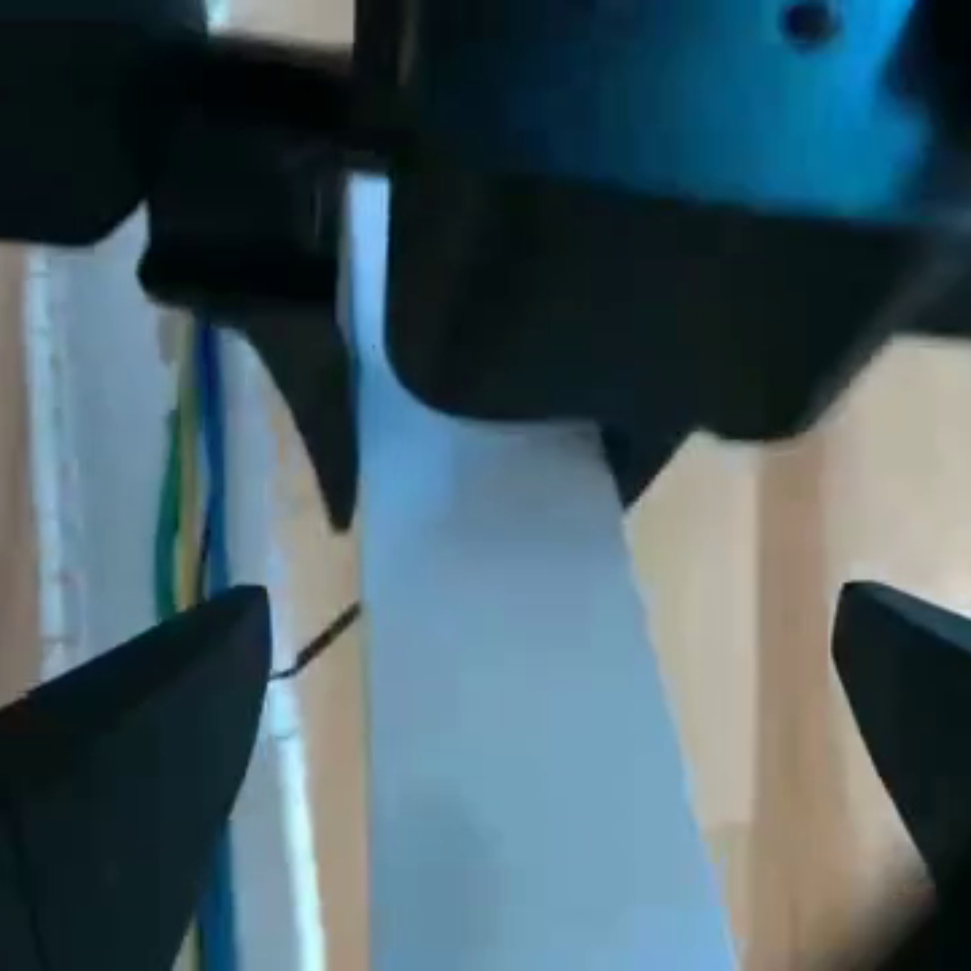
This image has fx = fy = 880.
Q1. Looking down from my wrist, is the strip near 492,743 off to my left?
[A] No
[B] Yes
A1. B

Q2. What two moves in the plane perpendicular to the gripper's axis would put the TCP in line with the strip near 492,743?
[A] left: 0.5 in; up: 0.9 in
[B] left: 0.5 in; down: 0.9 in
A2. B

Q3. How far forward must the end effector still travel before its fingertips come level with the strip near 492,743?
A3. 0.4 in

